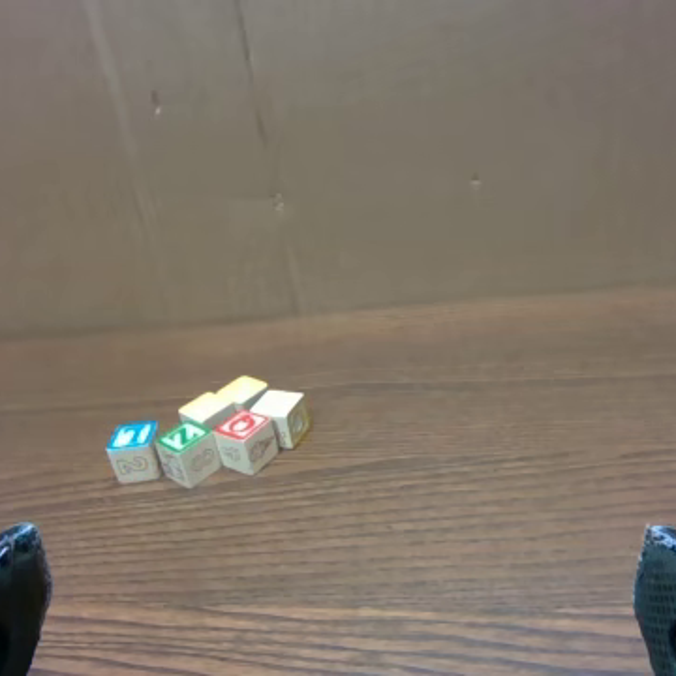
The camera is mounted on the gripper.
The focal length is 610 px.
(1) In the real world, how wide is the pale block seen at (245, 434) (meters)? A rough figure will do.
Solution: 0.04 meters
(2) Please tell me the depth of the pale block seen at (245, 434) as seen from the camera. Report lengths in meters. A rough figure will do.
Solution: 0.41 meters
